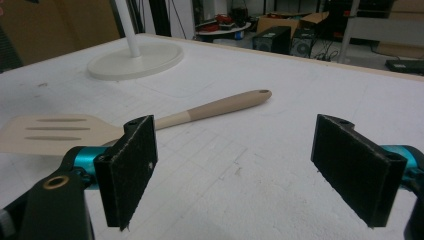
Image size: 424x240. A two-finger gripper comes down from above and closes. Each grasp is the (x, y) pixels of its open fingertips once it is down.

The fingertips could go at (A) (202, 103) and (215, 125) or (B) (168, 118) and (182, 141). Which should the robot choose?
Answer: A

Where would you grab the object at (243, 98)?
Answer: [[195, 104], [234, 122]]

